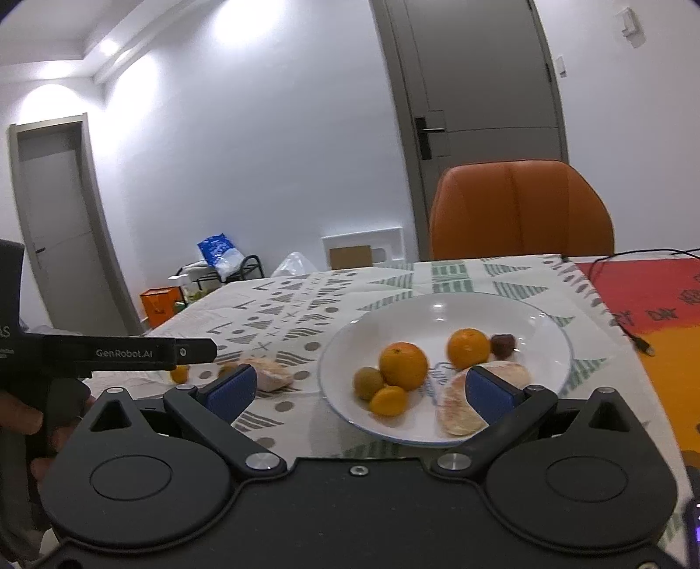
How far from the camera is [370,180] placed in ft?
5.588

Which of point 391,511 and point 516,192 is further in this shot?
point 516,192

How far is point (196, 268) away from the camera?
6.518 ft

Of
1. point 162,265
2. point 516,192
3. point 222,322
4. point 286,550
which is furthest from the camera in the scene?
point 162,265

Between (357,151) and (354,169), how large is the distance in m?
0.105

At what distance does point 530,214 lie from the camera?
28.55 inches

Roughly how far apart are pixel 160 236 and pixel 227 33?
5.208 ft

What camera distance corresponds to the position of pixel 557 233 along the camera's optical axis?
0.701 metres

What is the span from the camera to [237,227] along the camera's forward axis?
6.613 feet

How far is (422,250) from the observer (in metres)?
1.778

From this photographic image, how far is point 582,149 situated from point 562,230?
901 mm

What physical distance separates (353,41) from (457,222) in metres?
1.402

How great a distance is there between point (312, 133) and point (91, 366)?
180.0 cm

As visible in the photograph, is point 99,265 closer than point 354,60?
No

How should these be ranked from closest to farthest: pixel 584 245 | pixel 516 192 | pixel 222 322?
pixel 222 322 → pixel 584 245 → pixel 516 192

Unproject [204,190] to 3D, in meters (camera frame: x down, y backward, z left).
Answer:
(-0.669, -1.969, 1.054)

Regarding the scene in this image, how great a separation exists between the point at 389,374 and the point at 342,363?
4.7 cm

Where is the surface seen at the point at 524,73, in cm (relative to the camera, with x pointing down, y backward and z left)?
(-111.8, -126.0, -85.6)

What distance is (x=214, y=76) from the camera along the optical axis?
1634mm

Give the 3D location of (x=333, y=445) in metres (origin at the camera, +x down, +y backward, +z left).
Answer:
(0.117, -0.225, 0.019)

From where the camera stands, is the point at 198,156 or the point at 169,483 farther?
the point at 198,156

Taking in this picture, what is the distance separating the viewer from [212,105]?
1720mm

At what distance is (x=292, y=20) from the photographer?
1405 millimetres
